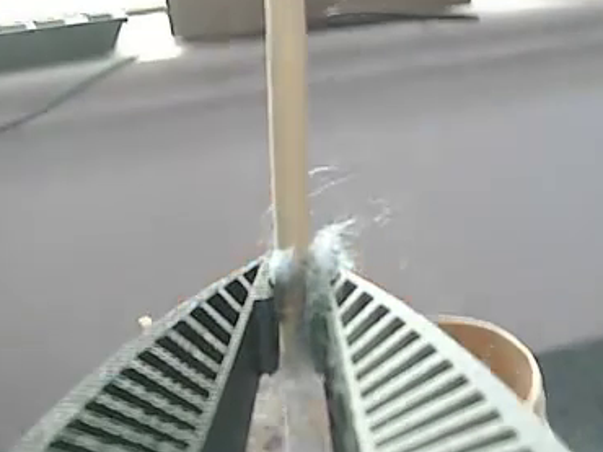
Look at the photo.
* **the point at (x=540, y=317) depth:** 58.8 centimeters.
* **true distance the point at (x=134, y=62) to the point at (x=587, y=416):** 40.3 centimeters.
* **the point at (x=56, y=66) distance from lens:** 44.1 centimeters.
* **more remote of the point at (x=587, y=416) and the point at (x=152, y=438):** The point at (x=587, y=416).
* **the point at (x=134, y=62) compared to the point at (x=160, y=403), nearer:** The point at (x=160, y=403).
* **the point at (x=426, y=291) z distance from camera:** 55.4 centimeters.
